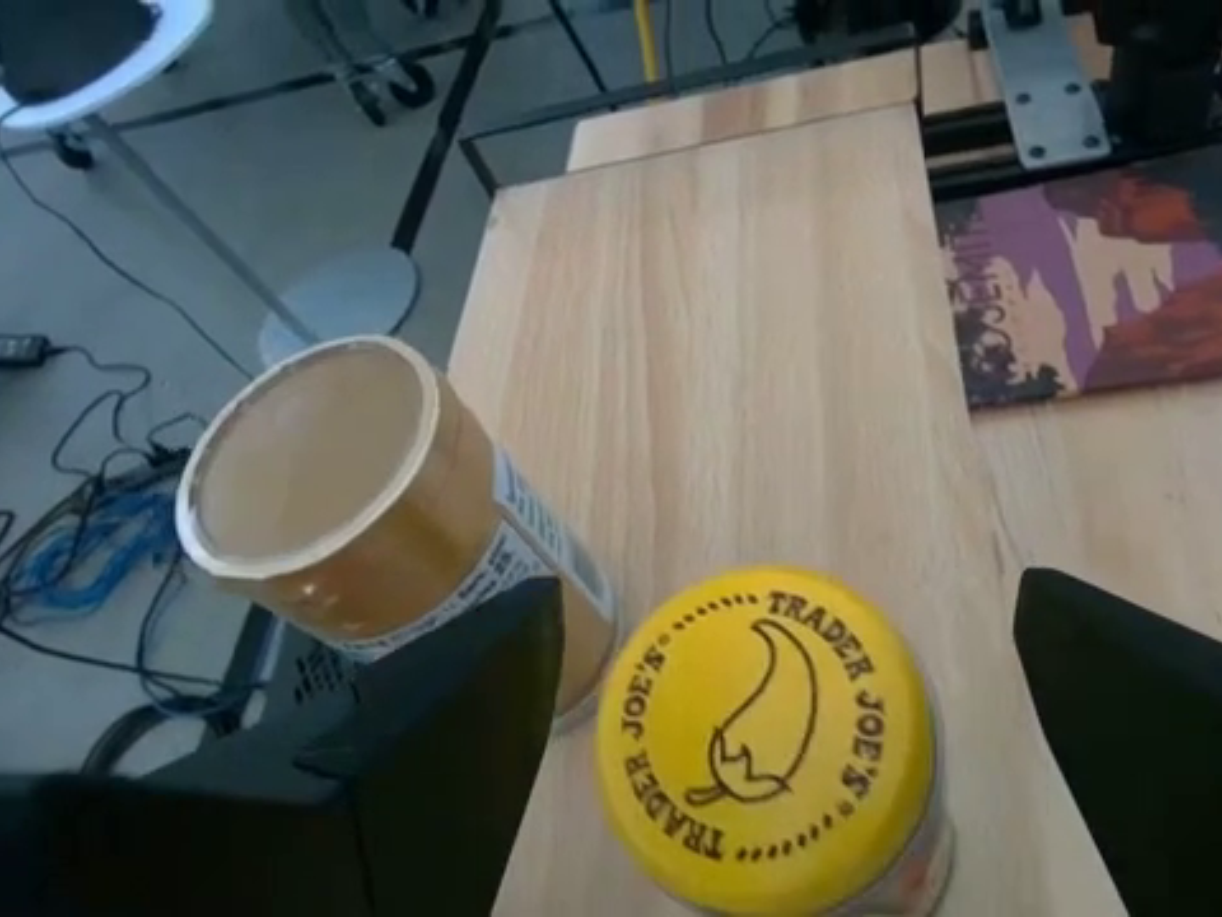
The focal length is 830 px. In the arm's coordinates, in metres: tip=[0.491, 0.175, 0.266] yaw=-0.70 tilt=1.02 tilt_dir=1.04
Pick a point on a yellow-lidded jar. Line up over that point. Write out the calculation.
Yellow-lidded jar: at (767, 747)
Going straight down, the gripper lands at: (817, 642)
Error right in the picture ≈ -0.007 m
Error up in the picture ≈ -0.015 m
Picture right, in the arm's axes = (cos(yaw), sin(yaw)) = (cos(-0.70), sin(-0.70)) = (0.765, -0.644)
Picture up, in the arm's axes = (-sin(yaw), cos(yaw)) = (0.644, 0.765)
Move = error right × picture right + error up × picture up = -0.007 × (0.765, -0.644) + (-0.015) × (0.644, 0.765) = (-0.015, -0.007) m
Target = tip + move = (0.491, 0.175) + (-0.015, -0.007) = (0.476, 0.168) m
Length of the move = √((-0.015)² + (-0.007)²) = 0.017 m
Lined up before the move (within 0.02 m)? 0.017 < 0.02, so yes
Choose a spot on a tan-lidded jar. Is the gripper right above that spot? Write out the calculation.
Tan-lidded jar: at (360, 518)
Going straight down, the gripper lands at: (817, 642)
Error right in the picture ≈ -0.081 m
Error up in the picture ≈ 0.031 m
Picture right, in the arm's axes = (cos(yaw), sin(yaw)) = (cos(-0.70), sin(-0.70)) = (0.765, -0.644)
Picture up, in the arm's axes = (-sin(yaw), cos(yaw)) = (0.644, 0.765)
Move = error right × picture right + error up × picture up = -0.081 × (0.765, -0.644) + 0.031 × (0.644, 0.765) = (-0.042, 0.076) m
Target = tip + move = (0.491, 0.175) + (-0.042, 0.076) = (0.449, 0.251) m
Length of the move = √((-0.042)² + 0.076²) = 0.087 m
Lined up (within 0.02 m)? 0.087 ≥ 0.02, so no
